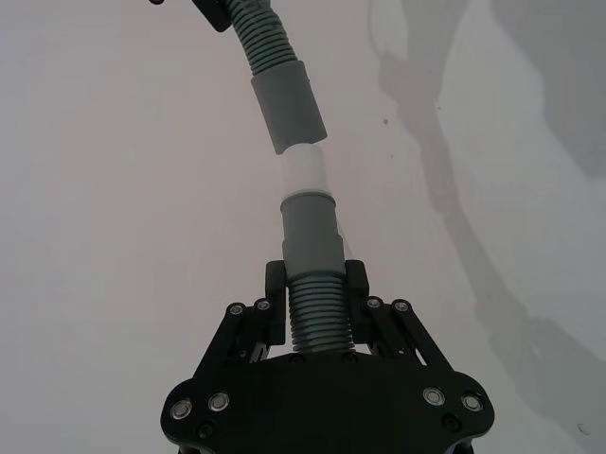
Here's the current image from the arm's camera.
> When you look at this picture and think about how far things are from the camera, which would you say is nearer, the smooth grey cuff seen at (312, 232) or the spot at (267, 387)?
the spot at (267, 387)
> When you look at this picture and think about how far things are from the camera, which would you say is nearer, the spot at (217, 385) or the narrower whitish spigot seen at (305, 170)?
the spot at (217, 385)
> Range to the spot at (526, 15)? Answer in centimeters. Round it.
16 cm
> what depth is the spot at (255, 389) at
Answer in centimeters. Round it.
10 cm
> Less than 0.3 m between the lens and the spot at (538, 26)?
yes
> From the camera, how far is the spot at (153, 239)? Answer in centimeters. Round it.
39 cm
